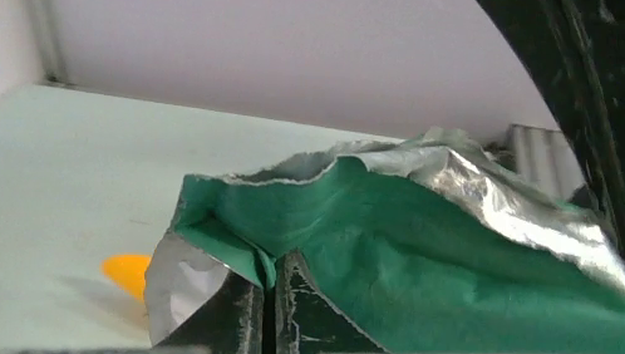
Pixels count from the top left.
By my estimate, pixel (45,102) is 787 millimeters from the camera.
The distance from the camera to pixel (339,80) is 796 millimeters.
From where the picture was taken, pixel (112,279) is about 481 millimeters away.
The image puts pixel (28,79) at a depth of 842 millimeters.
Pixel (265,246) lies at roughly 117 millimeters from the camera.
